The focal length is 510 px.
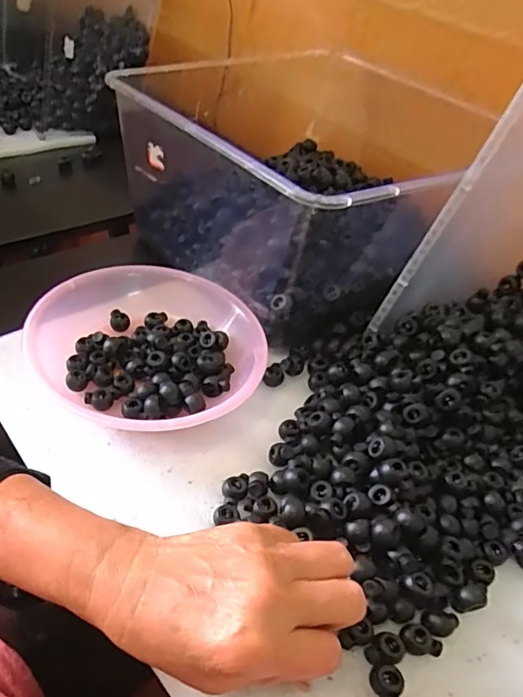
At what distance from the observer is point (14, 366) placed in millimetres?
406

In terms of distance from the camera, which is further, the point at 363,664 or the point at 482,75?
the point at 482,75

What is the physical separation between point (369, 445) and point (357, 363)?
95mm

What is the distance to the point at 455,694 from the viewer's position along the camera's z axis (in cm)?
28.8

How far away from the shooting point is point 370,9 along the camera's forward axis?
2.284 ft

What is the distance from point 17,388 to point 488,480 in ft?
1.212

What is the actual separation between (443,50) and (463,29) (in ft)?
0.076

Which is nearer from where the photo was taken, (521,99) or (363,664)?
(363,664)

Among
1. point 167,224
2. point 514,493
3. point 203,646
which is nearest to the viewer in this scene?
point 203,646

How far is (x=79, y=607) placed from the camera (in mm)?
229

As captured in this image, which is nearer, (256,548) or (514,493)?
(256,548)

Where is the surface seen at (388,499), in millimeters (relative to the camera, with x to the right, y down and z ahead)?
(77, 105, 349)

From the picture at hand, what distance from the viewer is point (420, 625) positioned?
0.304 metres

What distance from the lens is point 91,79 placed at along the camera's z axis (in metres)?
0.788

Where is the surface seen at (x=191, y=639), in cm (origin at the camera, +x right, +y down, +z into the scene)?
(-3.2, 13.4, 21.1)

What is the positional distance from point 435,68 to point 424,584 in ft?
1.793

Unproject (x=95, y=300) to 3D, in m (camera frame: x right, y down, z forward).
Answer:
(-0.162, -0.038, 0.479)

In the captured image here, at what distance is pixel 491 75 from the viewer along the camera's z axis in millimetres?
623

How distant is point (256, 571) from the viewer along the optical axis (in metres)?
0.229

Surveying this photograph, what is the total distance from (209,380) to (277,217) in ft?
0.552

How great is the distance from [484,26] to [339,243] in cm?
26.4

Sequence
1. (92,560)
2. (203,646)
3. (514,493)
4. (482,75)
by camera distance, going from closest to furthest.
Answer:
(203,646) → (92,560) → (514,493) → (482,75)

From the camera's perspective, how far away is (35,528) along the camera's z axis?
0.792 feet
